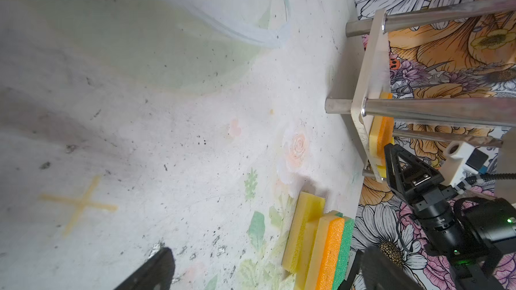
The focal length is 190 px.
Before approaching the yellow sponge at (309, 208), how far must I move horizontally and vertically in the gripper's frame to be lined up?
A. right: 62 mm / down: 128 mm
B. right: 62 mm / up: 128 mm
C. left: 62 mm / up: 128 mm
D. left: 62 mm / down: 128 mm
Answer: A
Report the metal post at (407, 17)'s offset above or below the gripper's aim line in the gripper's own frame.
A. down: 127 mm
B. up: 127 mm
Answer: B
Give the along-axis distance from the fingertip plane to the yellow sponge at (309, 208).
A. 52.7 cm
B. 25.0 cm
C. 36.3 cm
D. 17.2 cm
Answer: D
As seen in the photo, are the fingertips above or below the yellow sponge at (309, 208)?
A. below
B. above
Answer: A
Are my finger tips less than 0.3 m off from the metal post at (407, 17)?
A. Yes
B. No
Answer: B
